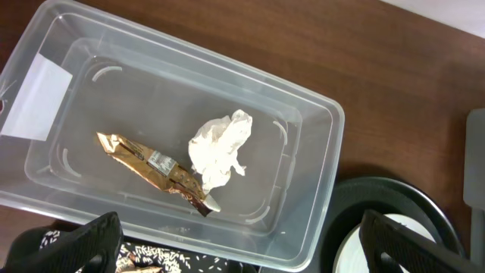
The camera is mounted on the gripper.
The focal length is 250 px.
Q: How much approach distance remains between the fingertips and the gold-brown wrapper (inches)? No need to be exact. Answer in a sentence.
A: It's 7in.
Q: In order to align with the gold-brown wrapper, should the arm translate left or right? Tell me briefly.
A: Hmm, left.
